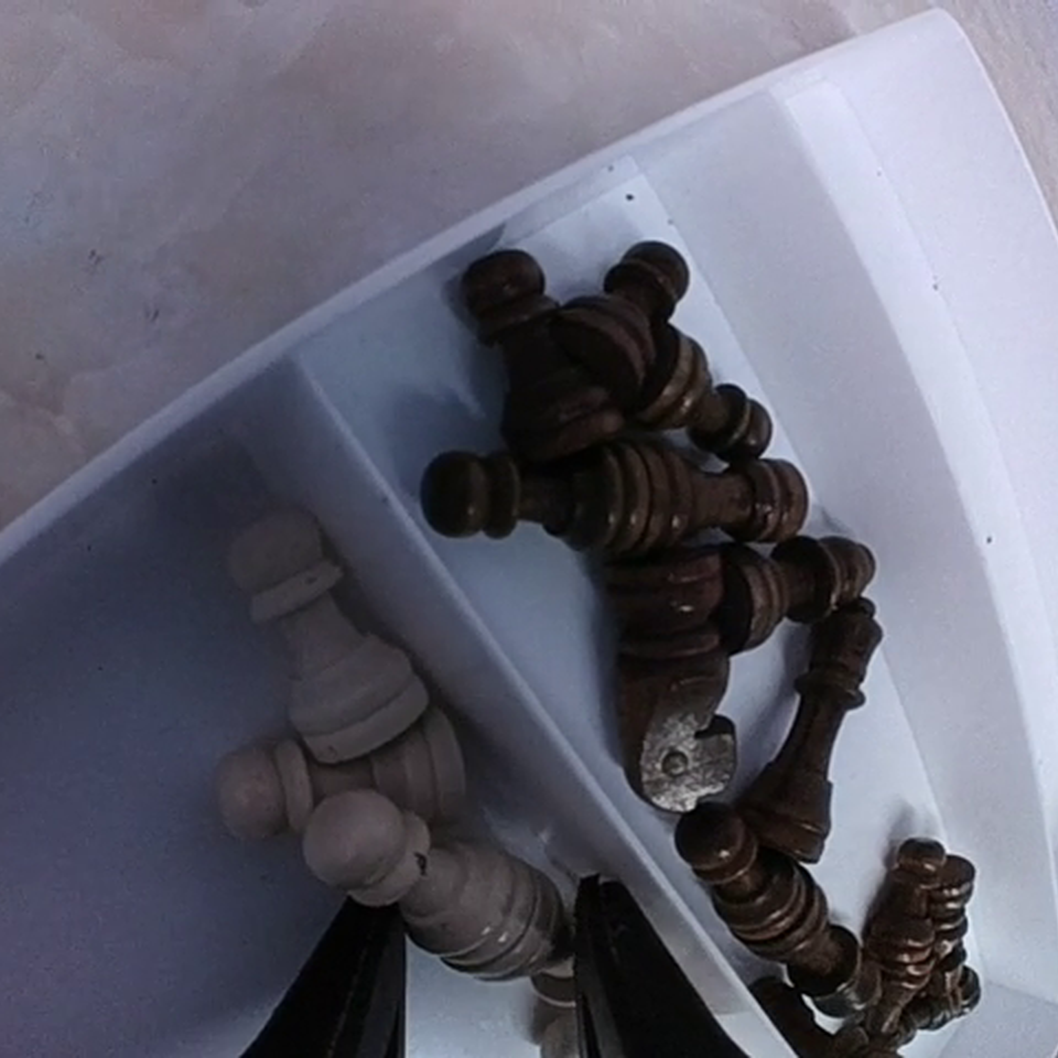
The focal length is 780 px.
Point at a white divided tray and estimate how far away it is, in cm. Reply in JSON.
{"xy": [7, 876], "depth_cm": 7.3}
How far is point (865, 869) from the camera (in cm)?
14.3
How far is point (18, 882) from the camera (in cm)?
7.4
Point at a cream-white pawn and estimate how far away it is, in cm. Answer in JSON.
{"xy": [355, 688], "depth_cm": 8.7}
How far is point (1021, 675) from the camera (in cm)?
18.1
